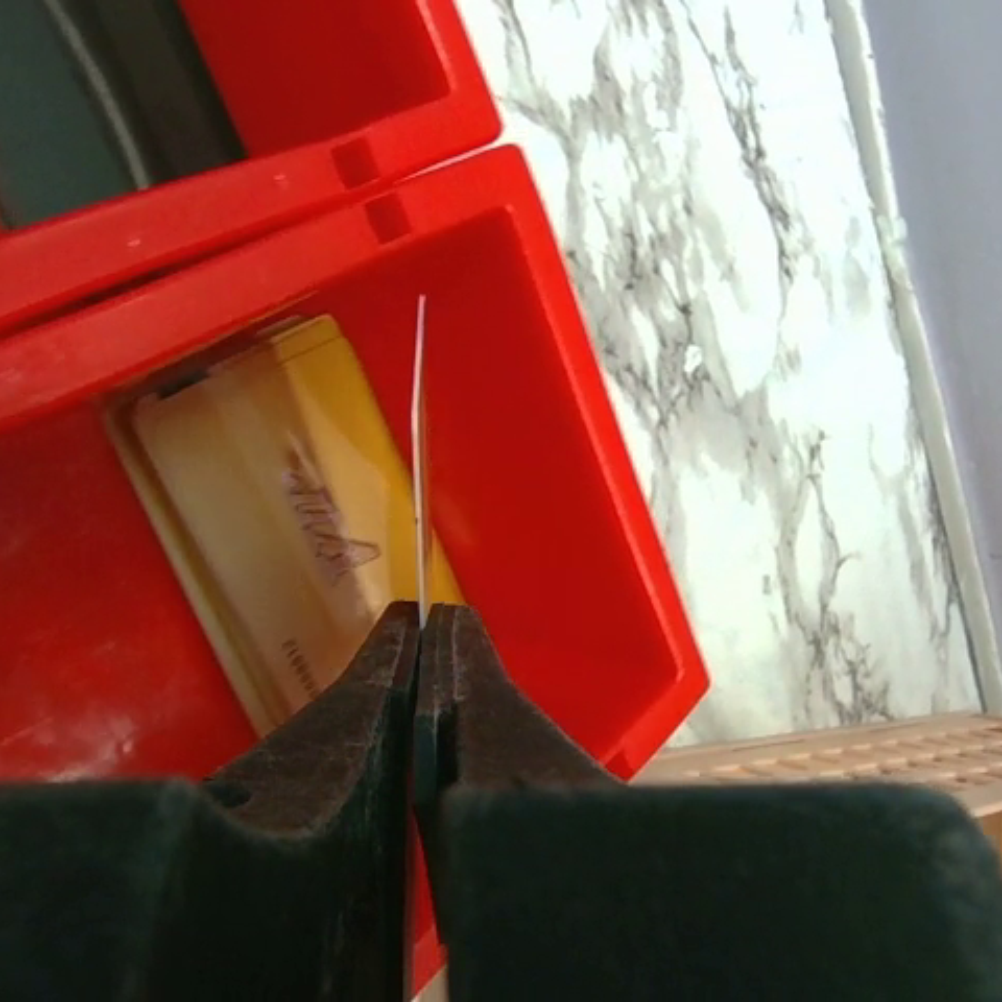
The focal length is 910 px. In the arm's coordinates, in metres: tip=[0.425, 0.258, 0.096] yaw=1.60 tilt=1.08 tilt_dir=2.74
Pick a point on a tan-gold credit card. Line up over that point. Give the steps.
Tan-gold credit card: pixel (266, 464)
Going straight down, the gripper lands at: (255, 603)
Gap right in the image ~ 0.002 m
Gap up in the image ~ 0.031 m
Image right, in the arm's axes = (cos(yaw), sin(yaw)) = (cos(1.60), sin(1.60)) = (-0.029, 1.000)
Image up, in the arm's axes = (-sin(yaw), cos(yaw)) = (-1.000, -0.029)
Move = gap right * image right + gap up * image up = 0.002 * (-0.029, 1.000) + 0.031 * (-1.000, -0.029) = (-0.031, 0.001) m
Goal = tip + move = (0.425, 0.258) + (-0.031, 0.001) = (0.394, 0.259) m
Length of the move = sqrt((-0.031)**2 + 0.001**2) = 0.031 m
Lined up to begin with (within 0.02 m)? 0.031 >= 0.02, so no
